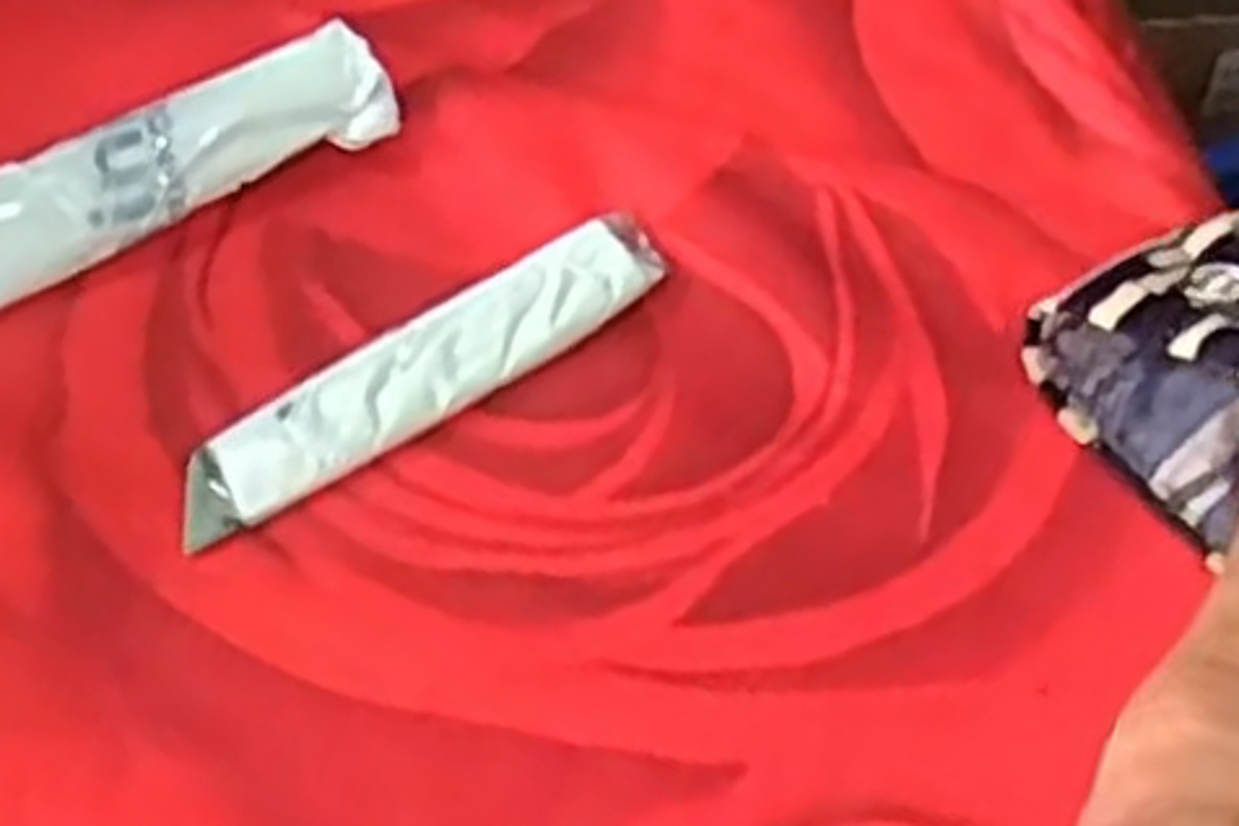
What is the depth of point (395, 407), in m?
0.331
